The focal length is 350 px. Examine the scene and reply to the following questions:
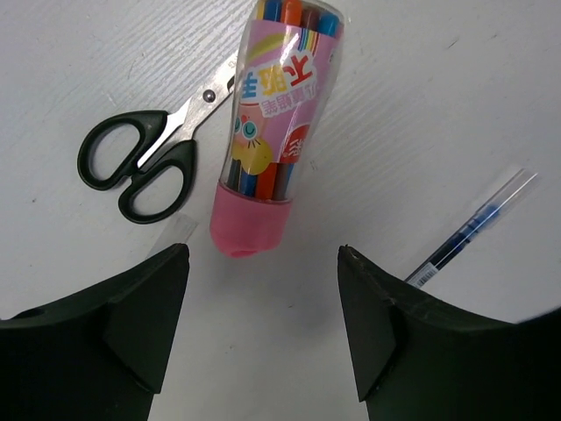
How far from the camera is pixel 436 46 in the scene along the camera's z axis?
0.637ft

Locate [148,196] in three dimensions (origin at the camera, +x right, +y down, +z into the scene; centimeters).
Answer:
(-7.7, -1.0, 21.2)

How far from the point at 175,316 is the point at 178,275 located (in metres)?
0.015

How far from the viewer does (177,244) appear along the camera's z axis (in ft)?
0.479

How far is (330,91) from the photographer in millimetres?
198

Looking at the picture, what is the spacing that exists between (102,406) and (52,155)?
171 millimetres

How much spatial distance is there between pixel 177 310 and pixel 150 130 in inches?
4.25

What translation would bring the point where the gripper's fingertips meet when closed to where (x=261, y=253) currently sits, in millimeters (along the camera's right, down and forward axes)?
(-3, 9, 79)

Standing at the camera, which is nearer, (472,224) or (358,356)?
(358,356)

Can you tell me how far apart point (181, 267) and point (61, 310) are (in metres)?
0.063

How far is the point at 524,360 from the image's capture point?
0.138 feet

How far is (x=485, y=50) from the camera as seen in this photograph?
7.72 inches

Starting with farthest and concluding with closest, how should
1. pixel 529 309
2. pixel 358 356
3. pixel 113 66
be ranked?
1. pixel 529 309
2. pixel 113 66
3. pixel 358 356

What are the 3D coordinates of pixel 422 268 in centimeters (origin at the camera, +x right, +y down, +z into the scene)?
(10.1, 3.8, 23.4)

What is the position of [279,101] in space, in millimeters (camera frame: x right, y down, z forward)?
(2, -52, 158)

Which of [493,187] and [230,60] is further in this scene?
[493,187]

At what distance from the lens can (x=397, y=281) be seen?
10.1cm

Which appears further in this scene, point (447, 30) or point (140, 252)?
point (140, 252)

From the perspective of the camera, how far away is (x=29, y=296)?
23.0 centimetres

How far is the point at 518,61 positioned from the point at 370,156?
10.0 cm

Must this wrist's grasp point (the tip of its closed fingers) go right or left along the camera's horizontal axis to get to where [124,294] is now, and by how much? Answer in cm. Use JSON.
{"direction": "left", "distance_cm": 3.4}

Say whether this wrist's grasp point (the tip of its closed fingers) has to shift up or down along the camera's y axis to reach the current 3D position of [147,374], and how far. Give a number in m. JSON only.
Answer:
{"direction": "down", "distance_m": 0.033}

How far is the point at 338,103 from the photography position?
201 millimetres

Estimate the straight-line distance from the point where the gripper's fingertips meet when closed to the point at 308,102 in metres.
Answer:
0.074

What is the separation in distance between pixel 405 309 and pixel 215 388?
0.746 feet

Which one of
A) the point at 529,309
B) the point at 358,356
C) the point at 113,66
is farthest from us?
the point at 529,309

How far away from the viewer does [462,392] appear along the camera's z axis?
0.055 meters
